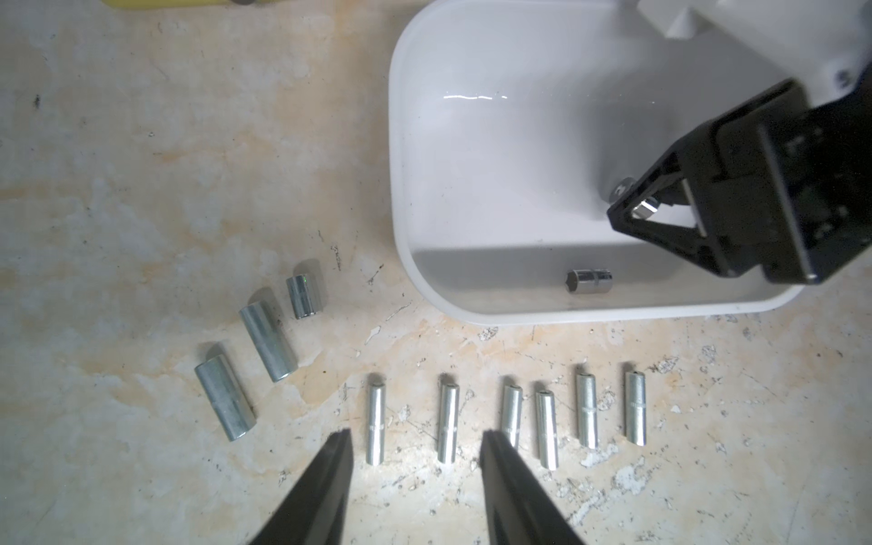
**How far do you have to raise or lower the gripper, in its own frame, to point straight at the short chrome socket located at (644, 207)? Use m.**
up 0.040 metres

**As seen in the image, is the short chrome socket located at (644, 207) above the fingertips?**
yes

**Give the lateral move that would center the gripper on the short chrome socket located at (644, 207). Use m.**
right 0.127 metres

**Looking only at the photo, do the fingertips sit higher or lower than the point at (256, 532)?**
higher

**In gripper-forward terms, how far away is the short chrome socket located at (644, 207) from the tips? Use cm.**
approximately 11.1 centimetres

